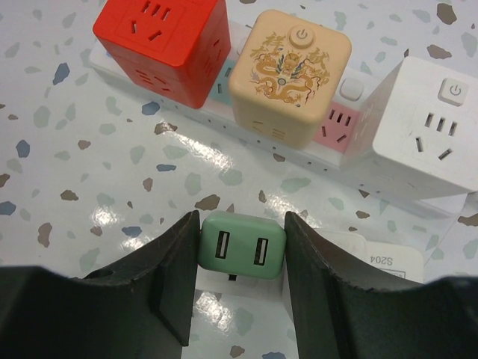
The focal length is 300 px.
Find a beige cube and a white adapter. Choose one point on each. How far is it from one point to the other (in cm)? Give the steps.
Beige cube: pixel (293, 60), depth ≈ 15.7 cm
White adapter: pixel (412, 147), depth ≈ 14.8 cm
Offset across the image ≈ 7.6 cm
Depth offset = 15.7 - 14.8 = 0.9 cm
Total distance = √(offset across the image² + depth offset²) = √(7.6² + 0.9²) = 7.7 cm
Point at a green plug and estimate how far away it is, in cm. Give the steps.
Location: (240, 244)
Edges: (201, 239), (284, 251)
Span in pixels = √((284 - 201)² + (251 - 239)²) = 84 px
Physical span ≈ 3.8 cm
Depth = focal length · physical span / span in pixels = 300 · 3.8 / 84 = 13.6 cm
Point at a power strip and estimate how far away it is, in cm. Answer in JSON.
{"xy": [319, 157], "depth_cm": 20.9}
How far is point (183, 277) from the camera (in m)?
0.106
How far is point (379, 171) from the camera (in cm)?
17.2
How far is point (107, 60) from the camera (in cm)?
22.5
